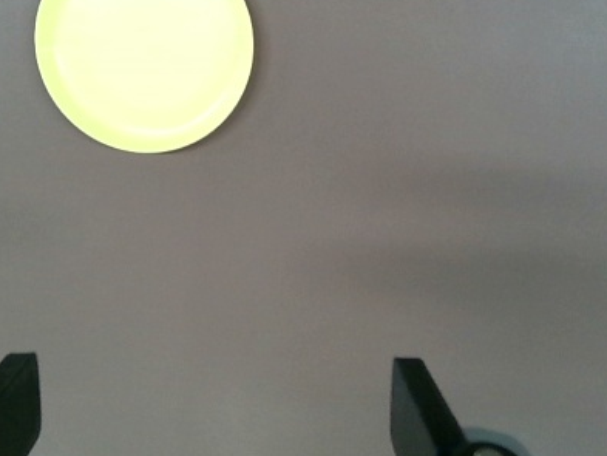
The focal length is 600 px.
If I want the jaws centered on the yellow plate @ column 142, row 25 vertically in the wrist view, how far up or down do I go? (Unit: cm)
up: 13
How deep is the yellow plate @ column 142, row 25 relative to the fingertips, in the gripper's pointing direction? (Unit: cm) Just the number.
37
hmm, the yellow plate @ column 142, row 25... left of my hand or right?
left
